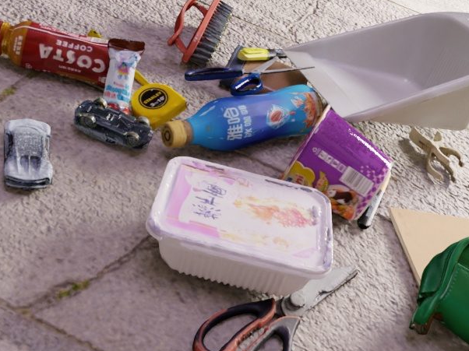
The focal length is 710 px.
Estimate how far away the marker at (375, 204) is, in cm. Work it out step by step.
Opposite edges: (390, 175), (357, 225)
True size parallel to the image plane ≈ 7.1 cm
Size in the image = √((390 − 357)² + (225 − 175)²) = 60 px
Distance from the camera = focal length × true size ÷ size in the image = 710 × 7.1 ÷ 60 = 84.0 cm
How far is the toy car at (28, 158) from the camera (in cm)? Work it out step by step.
Opposite edges: (28, 118), (28, 189)
True size parallel to the image plane ≈ 7.3 cm
Size in the image = 189 − 118 = 71 px
Distance from the camera = focal length × true size ÷ size in the image = 710 × 7.3 ÷ 71 = 73.0 cm
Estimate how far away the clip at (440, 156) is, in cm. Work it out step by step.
Opposite edges: (409, 132), (456, 181)
True size parallel to the image plane ≈ 9.1 cm
Size in the image = √((456 − 409)² + (181 − 132)²) = 68 px
Distance from the camera = focal length × true size ÷ size in the image = 710 × 9.1 ÷ 68 = 95.0 cm
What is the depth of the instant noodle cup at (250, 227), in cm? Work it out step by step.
Opposite edges: (150, 208), (333, 255)
True size parallel to the image plane ≈ 18.4 cm
Size in the image = √((333 − 150)² + (255 − 208)²) = 189 px
Distance from the camera = focal length × true size ÷ size in the image = 710 × 18.4 ÷ 189 = 69.1 cm
